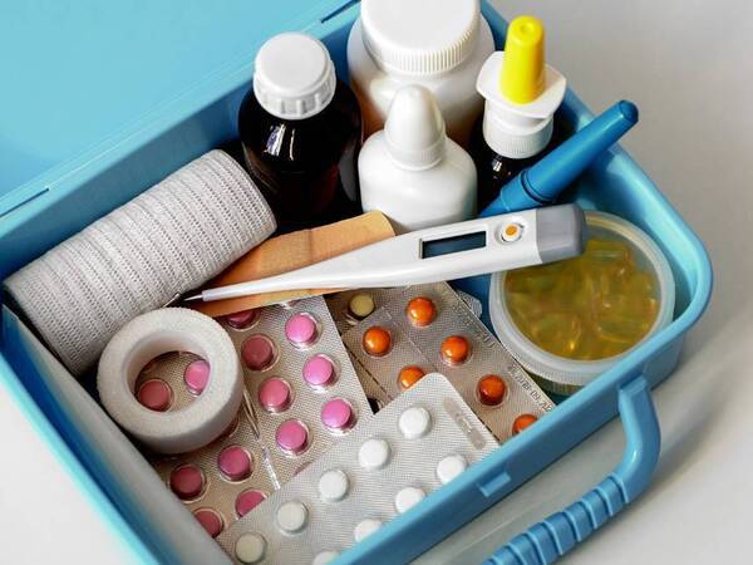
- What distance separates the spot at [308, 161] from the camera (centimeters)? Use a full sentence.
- The picture puts the spot at [308, 161] at a depth of 65.1 cm.
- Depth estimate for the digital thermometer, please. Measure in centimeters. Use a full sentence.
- Measured from the camera, the digital thermometer is 64.7 cm away.
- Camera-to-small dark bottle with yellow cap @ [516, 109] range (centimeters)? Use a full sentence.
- The camera is separated from the small dark bottle with yellow cap @ [516, 109] by 63.0 cm.
